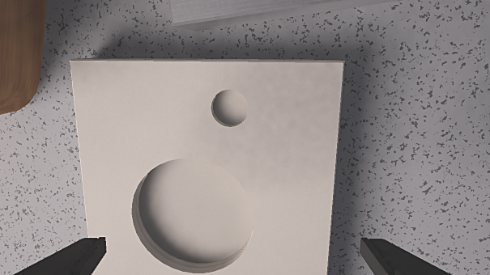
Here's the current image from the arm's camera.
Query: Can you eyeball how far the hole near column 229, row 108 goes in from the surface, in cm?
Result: 0.3cm.
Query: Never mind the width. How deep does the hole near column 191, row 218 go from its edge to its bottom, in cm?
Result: 0.7cm.
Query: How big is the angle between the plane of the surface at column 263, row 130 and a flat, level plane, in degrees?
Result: 0°.
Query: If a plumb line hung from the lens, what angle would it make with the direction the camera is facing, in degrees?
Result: 15°.
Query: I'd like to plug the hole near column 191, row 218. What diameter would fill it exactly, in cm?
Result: 4.7cm.
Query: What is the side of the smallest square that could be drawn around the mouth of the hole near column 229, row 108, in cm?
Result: 1.3cm.
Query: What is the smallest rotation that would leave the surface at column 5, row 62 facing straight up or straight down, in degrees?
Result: 90°.
